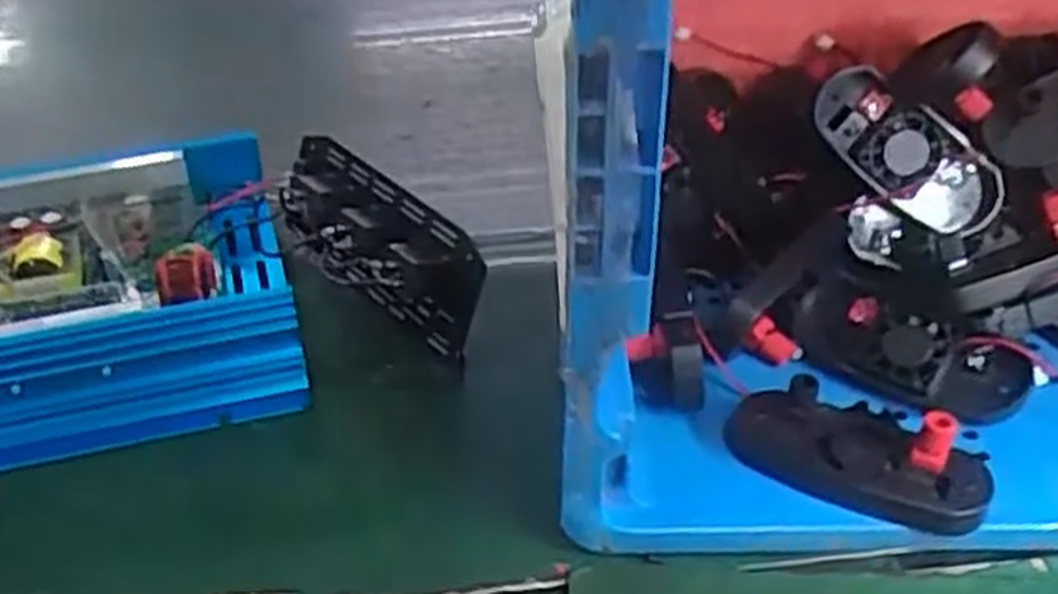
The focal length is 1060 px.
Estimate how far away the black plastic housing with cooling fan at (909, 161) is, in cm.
60.7
